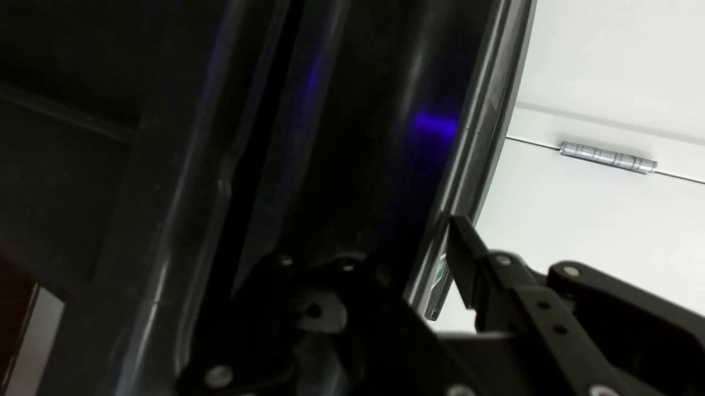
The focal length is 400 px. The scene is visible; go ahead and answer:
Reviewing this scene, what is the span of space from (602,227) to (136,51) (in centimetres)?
62.3

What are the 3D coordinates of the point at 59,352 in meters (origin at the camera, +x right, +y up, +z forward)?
(-0.117, -0.060, 0.160)

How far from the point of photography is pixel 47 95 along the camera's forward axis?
0.630 feet

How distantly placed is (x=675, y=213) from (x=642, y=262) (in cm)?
8.1

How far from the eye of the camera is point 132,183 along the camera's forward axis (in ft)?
0.485

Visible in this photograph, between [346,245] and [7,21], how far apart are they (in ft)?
0.742

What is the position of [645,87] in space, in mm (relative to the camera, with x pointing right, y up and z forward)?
(413, 160, 577)

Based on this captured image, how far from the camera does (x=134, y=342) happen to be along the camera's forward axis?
0.474 feet

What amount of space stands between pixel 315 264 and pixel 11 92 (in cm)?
17.7

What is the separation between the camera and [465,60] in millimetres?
141

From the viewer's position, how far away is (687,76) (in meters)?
0.562

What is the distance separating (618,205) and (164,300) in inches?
24.68

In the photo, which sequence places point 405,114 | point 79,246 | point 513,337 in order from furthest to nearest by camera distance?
point 79,246
point 405,114
point 513,337

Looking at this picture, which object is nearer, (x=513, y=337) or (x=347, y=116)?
(x=513, y=337)

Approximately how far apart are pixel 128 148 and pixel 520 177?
584mm

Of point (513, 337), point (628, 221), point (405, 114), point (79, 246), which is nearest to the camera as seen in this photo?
point (513, 337)

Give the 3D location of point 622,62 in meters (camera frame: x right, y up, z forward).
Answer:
(0.388, 0.200, 0.588)

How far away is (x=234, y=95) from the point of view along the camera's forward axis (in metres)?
0.142

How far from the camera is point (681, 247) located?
55.7 cm

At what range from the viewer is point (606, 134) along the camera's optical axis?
1.942ft

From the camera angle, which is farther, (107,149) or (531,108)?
(531,108)

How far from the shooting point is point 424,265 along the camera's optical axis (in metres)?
0.148

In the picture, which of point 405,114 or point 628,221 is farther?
point 628,221
